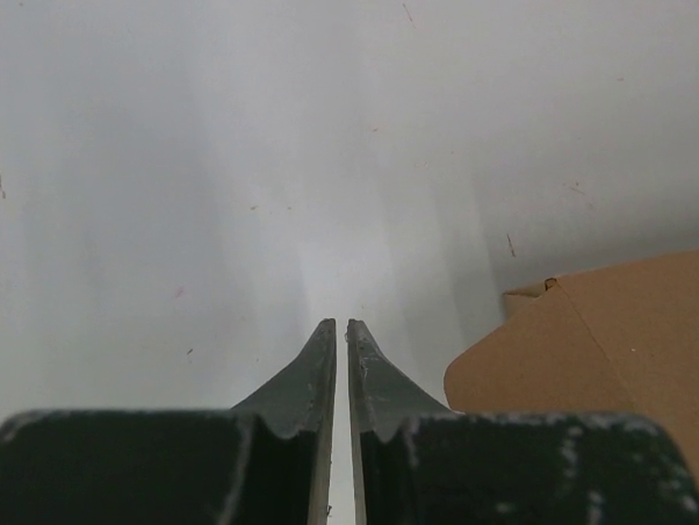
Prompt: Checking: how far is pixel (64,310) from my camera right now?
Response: around 208 millimeters

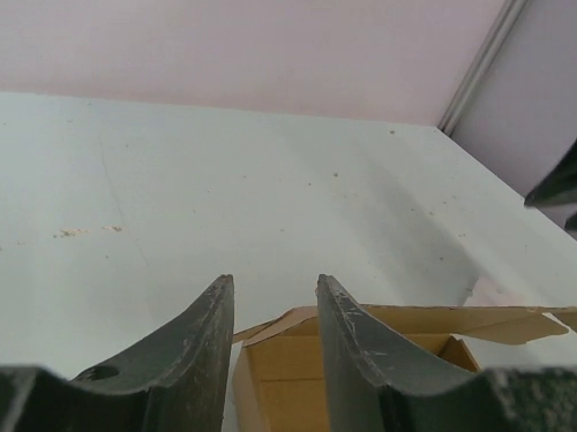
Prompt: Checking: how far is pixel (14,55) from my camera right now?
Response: around 535 millimeters

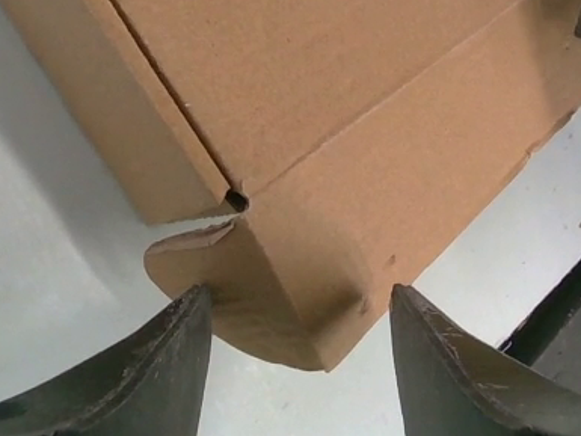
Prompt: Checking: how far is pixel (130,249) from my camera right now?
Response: around 174 millimeters

